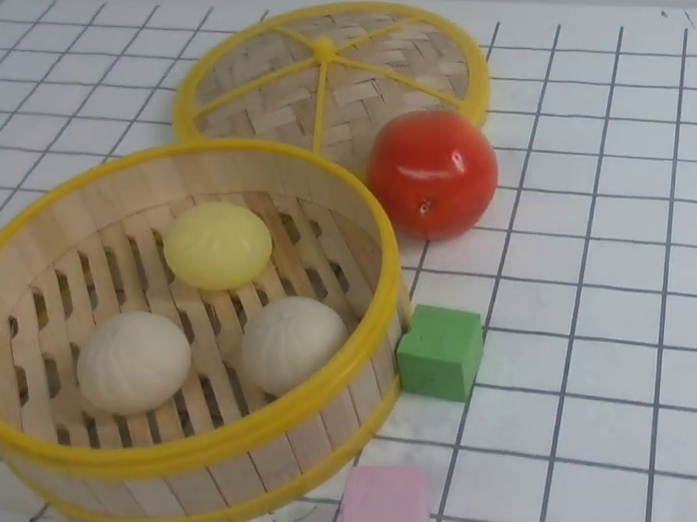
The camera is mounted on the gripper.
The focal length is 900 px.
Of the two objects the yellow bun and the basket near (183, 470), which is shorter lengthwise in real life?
yellow bun
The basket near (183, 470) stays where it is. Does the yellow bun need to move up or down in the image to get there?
down
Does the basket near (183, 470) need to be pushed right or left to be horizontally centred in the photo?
right
